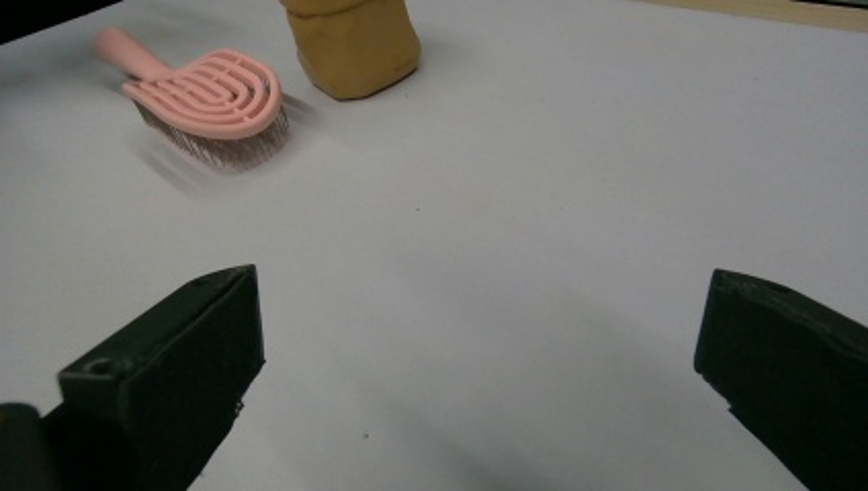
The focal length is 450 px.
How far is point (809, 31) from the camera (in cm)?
29.1
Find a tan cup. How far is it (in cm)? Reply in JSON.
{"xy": [357, 41], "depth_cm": 27.5}
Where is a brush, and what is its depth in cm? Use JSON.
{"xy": [209, 103], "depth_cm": 26.2}
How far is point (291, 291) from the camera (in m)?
0.200
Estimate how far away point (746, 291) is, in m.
0.077
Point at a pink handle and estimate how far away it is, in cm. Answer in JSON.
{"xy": [121, 50], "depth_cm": 33.8}
